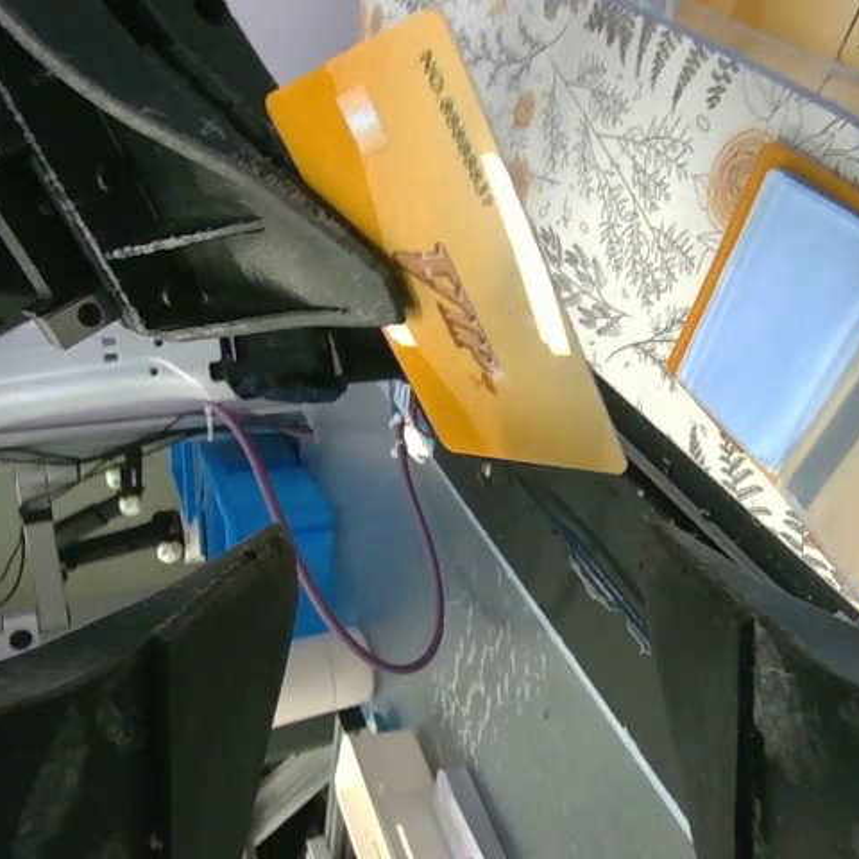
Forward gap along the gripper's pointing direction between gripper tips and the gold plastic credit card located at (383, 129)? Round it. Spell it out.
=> five centimetres
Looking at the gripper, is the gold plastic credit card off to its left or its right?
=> left
